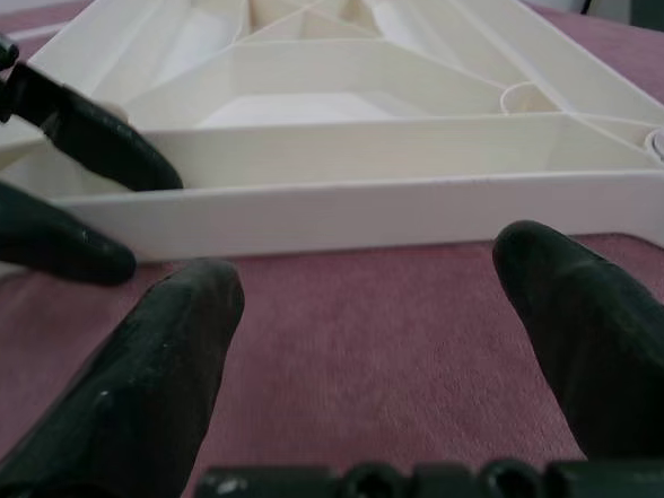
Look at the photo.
What's nearer the camera in this picture, point (411,286) or point (586,472)?

point (586,472)

What distance is point (332,407) from the camera at?

approximately 12.9 cm

Please determine how far apart point (586,472) and point (290,338) are.

approximately 10.6 cm

Say which is more distant from the camera: point (330,111) or point (290,338).

point (330,111)

Please estimate how far point (332,407) lies from point (334,461).

approximately 1.5 cm

How far into the scene is point (334,461), counting from the camera?

approximately 11.7 cm

Depth to point (270,307), please.

approximately 15.6 cm

Say how far point (330,111) is from point (411,286).

approximately 14.5 cm

